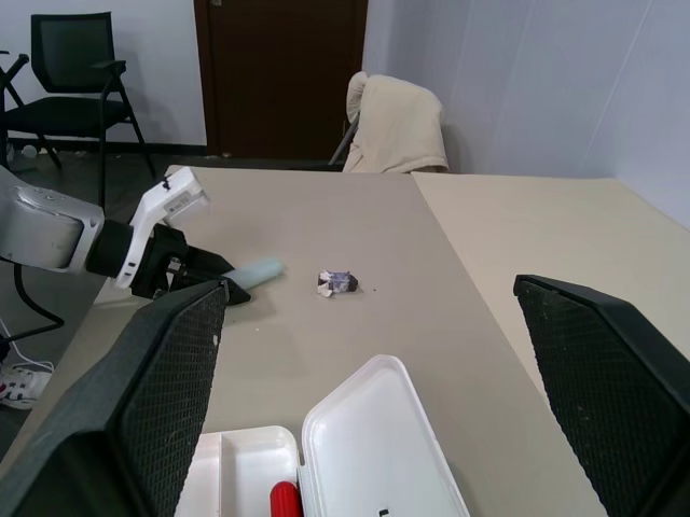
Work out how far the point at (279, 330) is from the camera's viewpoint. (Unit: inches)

approx. 15.1 inches

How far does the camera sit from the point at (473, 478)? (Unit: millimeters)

approx. 280 millimeters

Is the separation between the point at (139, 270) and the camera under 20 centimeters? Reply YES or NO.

NO

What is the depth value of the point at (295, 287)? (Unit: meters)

approx. 0.438 meters

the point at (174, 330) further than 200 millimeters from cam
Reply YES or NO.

NO

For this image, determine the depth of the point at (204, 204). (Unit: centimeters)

approx. 36.8 centimeters

